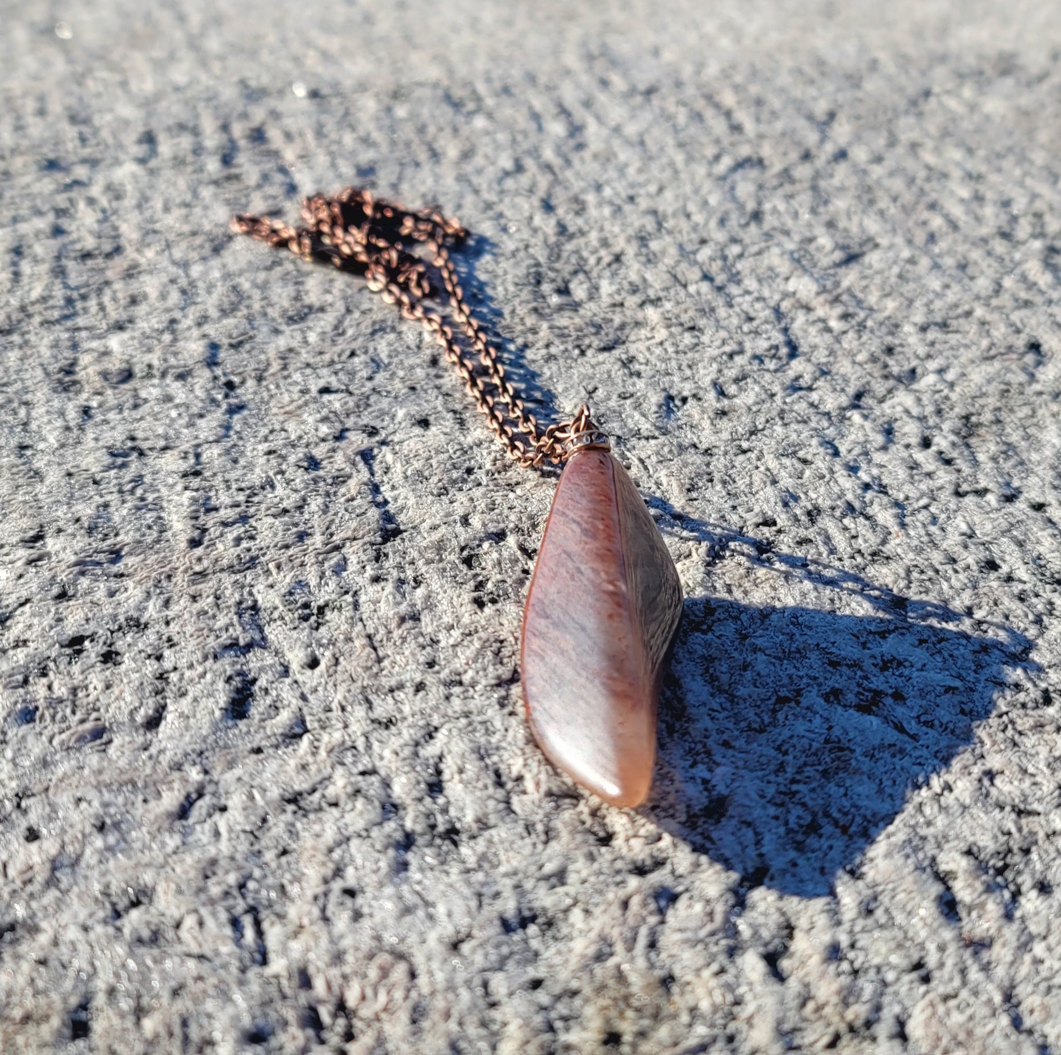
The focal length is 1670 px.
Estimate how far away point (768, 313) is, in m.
0.246
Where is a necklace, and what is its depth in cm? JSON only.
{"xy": [585, 528], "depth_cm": 19.2}
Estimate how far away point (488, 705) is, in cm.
19.0
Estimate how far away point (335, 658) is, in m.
0.194
